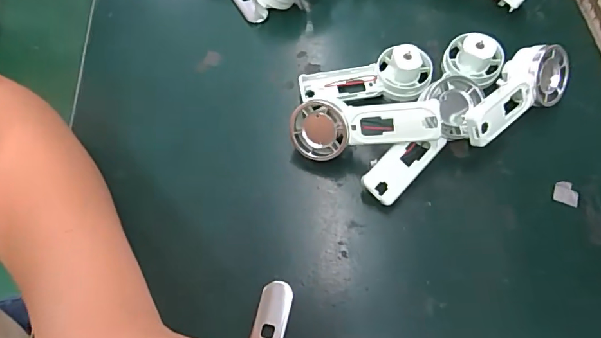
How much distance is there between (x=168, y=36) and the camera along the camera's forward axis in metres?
0.364

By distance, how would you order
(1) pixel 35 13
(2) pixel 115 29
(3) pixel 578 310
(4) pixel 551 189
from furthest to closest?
(1) pixel 35 13, (2) pixel 115 29, (4) pixel 551 189, (3) pixel 578 310

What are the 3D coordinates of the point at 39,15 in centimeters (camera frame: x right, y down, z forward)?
(-80.3, -47.2, 134.2)

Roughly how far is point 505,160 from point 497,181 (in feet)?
0.057

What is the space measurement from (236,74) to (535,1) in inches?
9.76

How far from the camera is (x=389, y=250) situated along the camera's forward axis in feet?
0.899

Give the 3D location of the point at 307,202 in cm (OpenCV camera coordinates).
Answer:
(0.5, 2.2, 29.0)

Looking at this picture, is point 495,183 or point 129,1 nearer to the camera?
point 495,183

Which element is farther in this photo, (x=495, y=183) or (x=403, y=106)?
(x=495, y=183)

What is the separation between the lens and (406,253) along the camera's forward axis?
273 millimetres

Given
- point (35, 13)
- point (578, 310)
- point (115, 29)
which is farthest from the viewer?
point (35, 13)

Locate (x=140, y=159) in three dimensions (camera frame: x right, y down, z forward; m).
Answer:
(-0.115, -0.007, 0.313)

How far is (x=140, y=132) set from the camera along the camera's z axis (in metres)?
0.323

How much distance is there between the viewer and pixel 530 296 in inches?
10.10

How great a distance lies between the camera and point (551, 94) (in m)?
0.297

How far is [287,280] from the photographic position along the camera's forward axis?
0.267 metres

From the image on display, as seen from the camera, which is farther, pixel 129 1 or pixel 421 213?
pixel 129 1

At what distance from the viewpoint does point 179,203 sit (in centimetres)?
29.7

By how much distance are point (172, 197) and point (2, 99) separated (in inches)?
4.62

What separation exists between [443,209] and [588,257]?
8.8 centimetres

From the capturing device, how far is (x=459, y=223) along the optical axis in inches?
10.98

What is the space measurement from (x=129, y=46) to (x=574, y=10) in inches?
14.39

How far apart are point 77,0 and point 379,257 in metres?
1.410
